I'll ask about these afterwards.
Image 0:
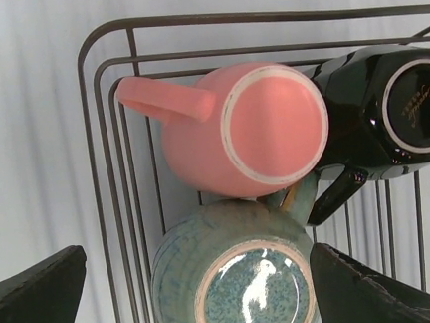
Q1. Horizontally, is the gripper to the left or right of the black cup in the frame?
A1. Left.

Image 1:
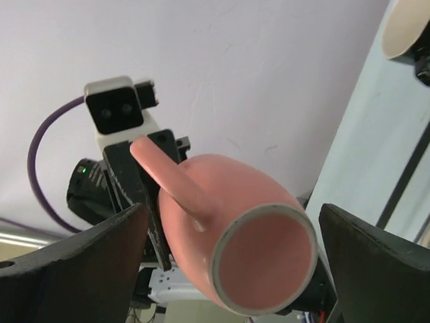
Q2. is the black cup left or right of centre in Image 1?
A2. Right.

